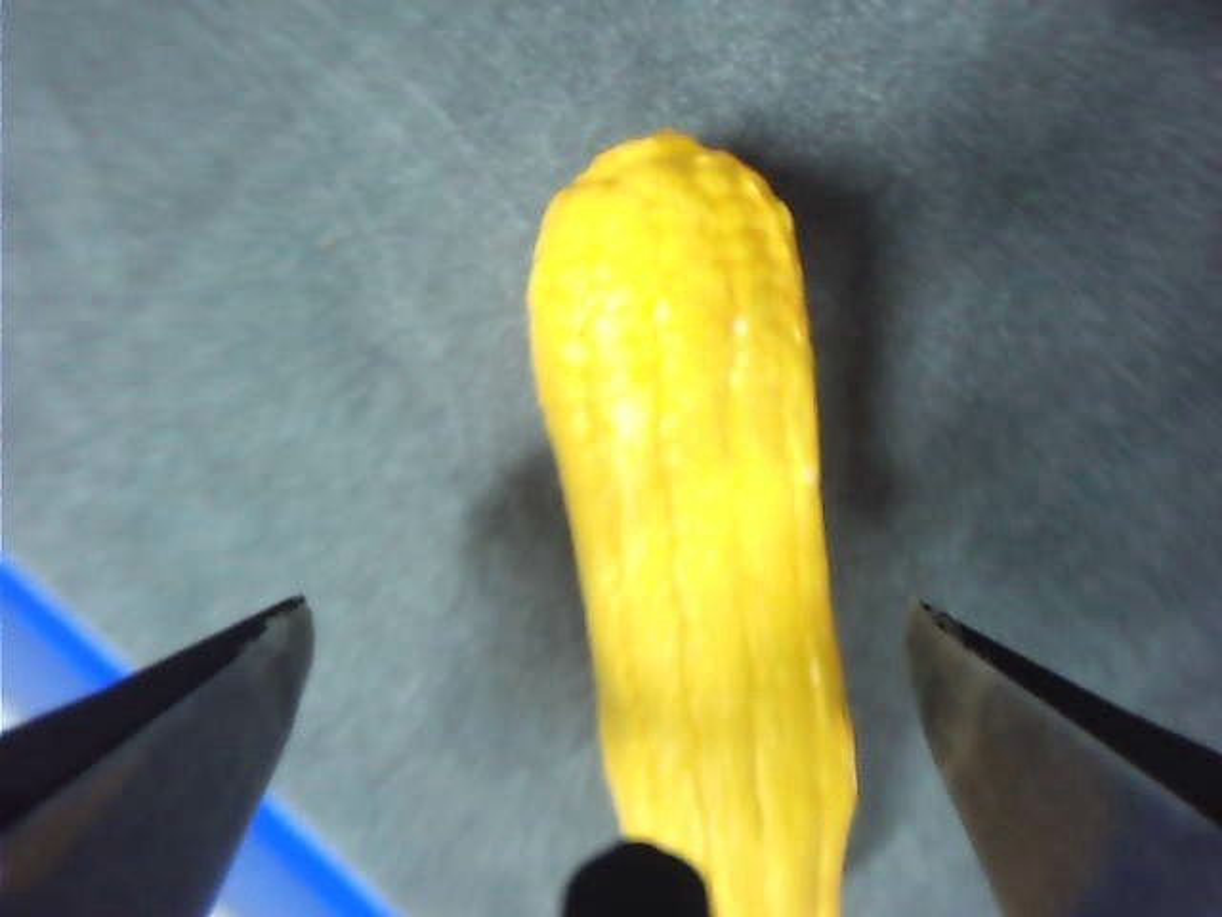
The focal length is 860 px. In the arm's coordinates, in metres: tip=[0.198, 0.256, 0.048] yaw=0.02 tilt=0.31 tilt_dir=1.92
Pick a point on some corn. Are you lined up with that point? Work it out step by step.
Corn: at (697, 518)
Spot straight below the gripper: (633, 662)
Offset right in the picture ≈ 0.008 m
Offset up in the picture ≈ 0.021 m
Picture right, in the arm's axes = (cos(yaw), sin(yaw)) = (cos(0.02), sin(0.02)) = (1.000, 0.020)
Picture up, in the arm's axes = (-sin(yaw), cos(yaw)) = (-0.020, 1.000)
Move = offset right × picture right + offset up × picture up = 0.008 × (1.000, 0.020) + 0.021 × (-0.020, 1.000) = (0.008, 0.021) m
New position = tip + move = (0.198, 0.256) + (0.008, 0.021) = (0.206, 0.277) m
Distance to move = √(0.008² + 0.021²) = 0.022 m
Lined up (within 0.02 m)? 0.022 ≥ 0.02, so no
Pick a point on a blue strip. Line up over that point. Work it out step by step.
Blue strip: at (308, 841)
Spot straight below the gripper: (633, 662)
Offset right in the picture ≈ -0.070 m
Offset up in the picture ≈ -0.055 m
Picture right, in the arm's axes = (cos(yaw), sin(yaw)) = (cos(0.02), sin(0.02)) = (1.000, 0.020)
Picture up, in the arm's axes = (-sin(yaw), cos(yaw)) = (-0.020, 1.000)
Move = offset right × picture right + offset up × picture up = -0.070 × (1.000, 0.020) + (-0.055) × (-0.020, 1.000) = (-0.069, -0.056) m
New position = tip + move = (0.198, 0.256) + (-0.069, -0.056) = (0.129, 0.200) m
Distance to move = √((-0.069)² + (-0.056)²) = 0.089 m
Lined up before moving (within 0.02 m)? 0.089 ≥ 0.02, so no
